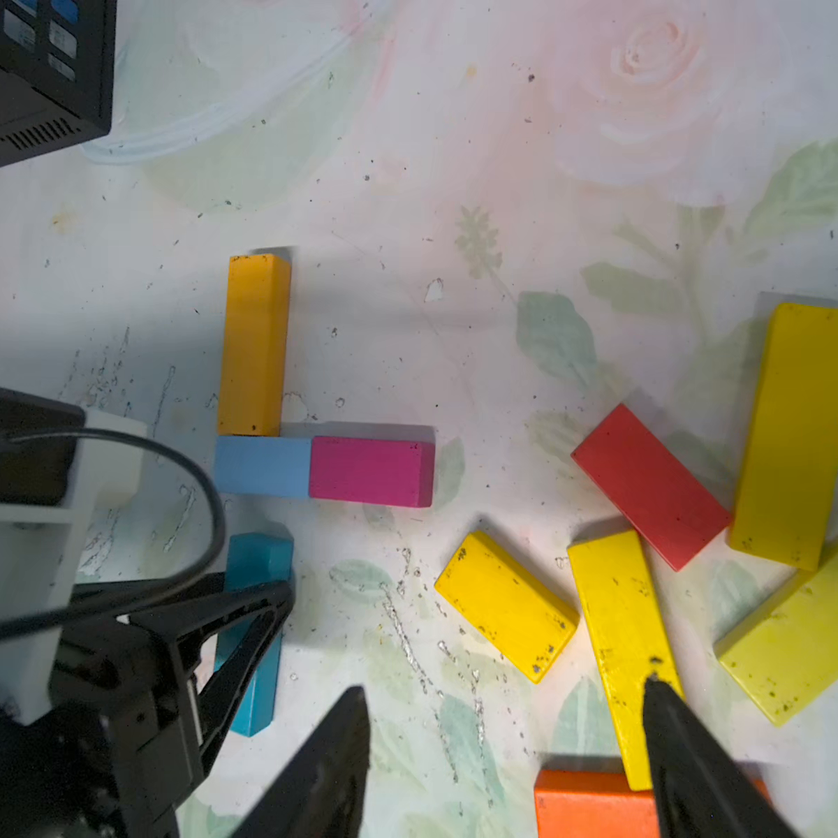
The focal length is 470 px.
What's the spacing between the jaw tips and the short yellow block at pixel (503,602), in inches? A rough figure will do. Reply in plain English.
The Euclidean distance from the gripper fingertips to the short yellow block at pixel (503,602) is 4 in.
